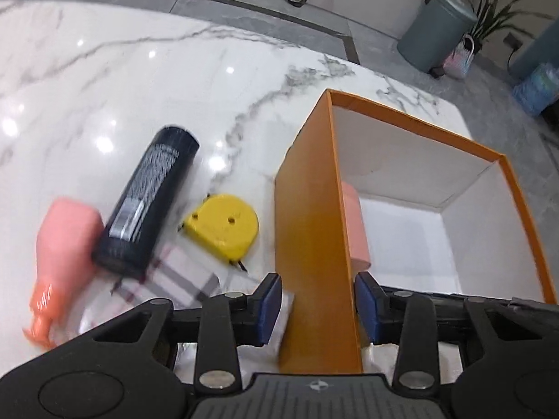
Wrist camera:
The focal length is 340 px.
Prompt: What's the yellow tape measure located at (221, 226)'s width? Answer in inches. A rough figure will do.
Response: 2 in

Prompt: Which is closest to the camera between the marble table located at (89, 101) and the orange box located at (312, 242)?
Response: The orange box

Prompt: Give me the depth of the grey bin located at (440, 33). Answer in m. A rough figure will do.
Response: 1.41 m

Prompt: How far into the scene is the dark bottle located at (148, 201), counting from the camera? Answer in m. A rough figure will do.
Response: 0.22 m

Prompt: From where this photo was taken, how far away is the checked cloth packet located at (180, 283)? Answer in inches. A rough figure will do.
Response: 9 in

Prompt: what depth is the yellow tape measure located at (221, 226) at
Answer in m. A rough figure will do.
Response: 0.26 m

